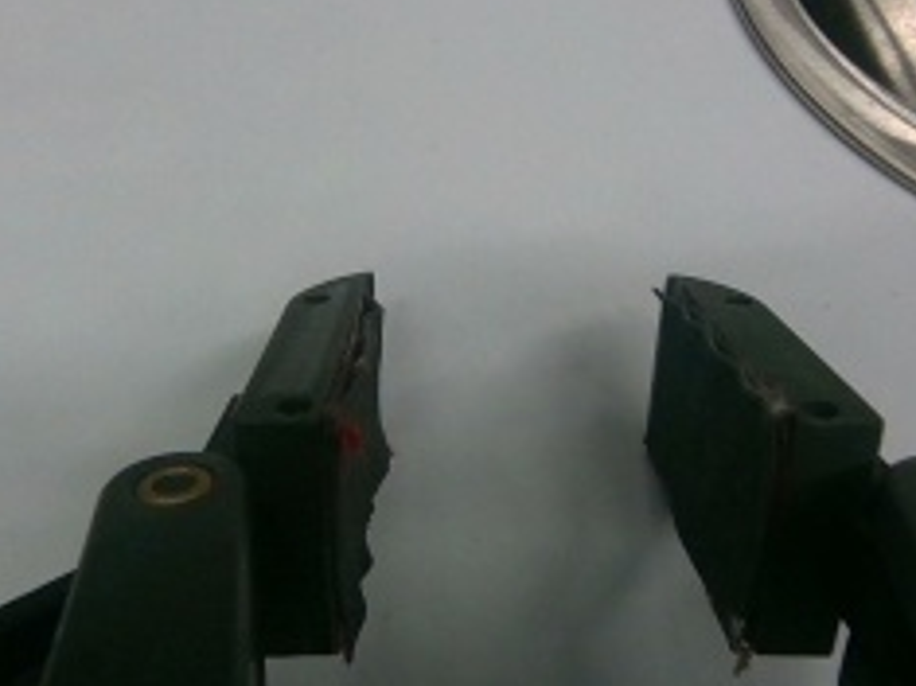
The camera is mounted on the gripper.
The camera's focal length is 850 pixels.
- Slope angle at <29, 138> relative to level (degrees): 0
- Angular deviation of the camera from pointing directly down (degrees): 29
